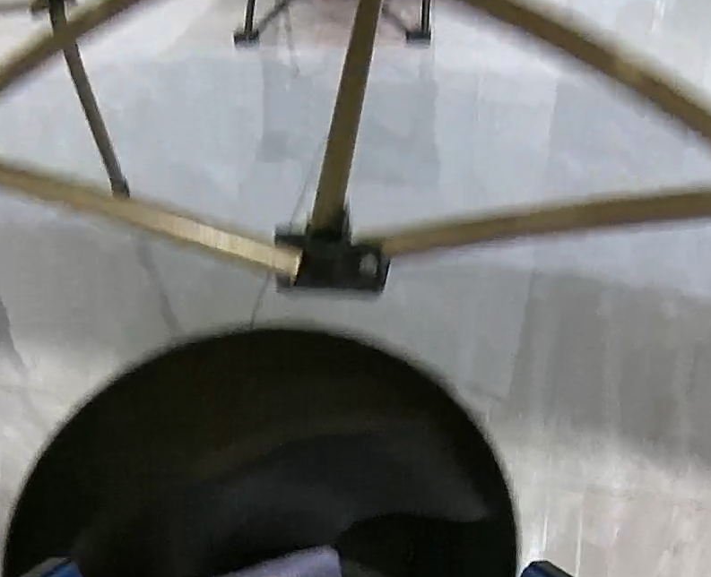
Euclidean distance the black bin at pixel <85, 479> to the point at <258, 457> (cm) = 12.1
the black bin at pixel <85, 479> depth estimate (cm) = 29.8
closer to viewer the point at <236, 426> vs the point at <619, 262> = point at <236, 426>
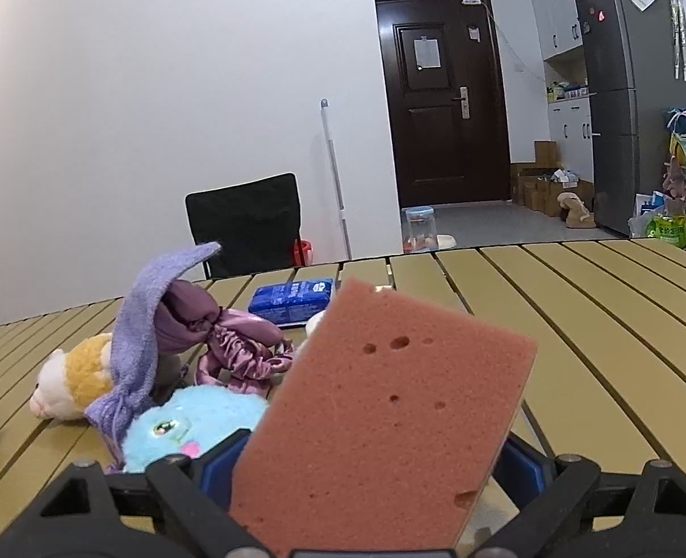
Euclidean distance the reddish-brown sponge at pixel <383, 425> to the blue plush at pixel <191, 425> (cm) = 11.4
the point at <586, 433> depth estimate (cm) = 18.1
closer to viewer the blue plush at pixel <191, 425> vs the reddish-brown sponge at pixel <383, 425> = reddish-brown sponge
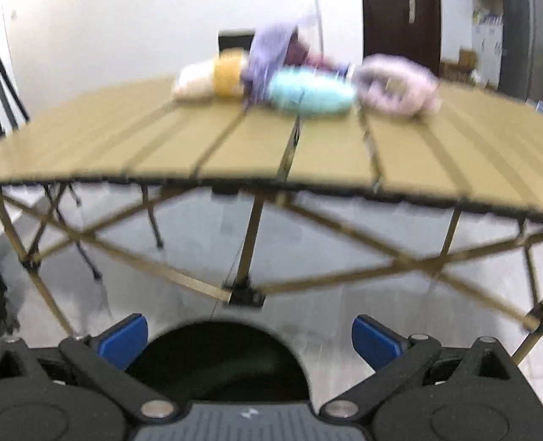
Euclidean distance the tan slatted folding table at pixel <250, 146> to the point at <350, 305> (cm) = 58.9
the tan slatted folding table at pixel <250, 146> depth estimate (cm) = 23.6
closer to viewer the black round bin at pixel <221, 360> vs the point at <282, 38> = point at <282, 38>
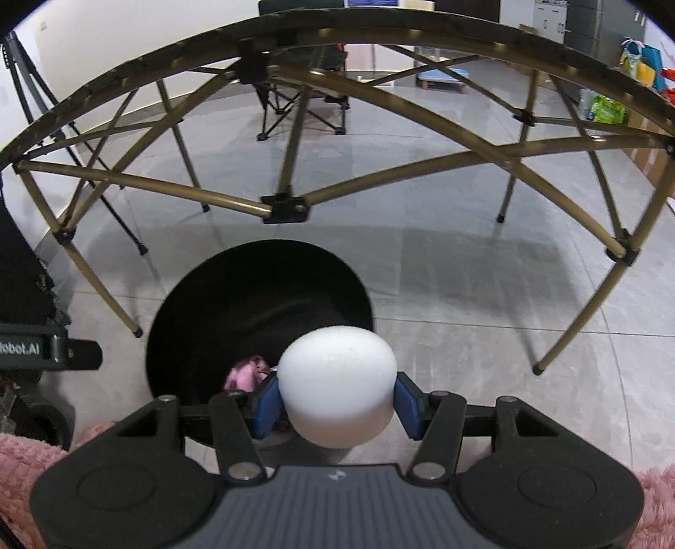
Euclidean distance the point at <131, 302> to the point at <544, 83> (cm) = 336.1
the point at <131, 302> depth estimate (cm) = 65.3
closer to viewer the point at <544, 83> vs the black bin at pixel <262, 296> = black bin at pixel <262, 296>
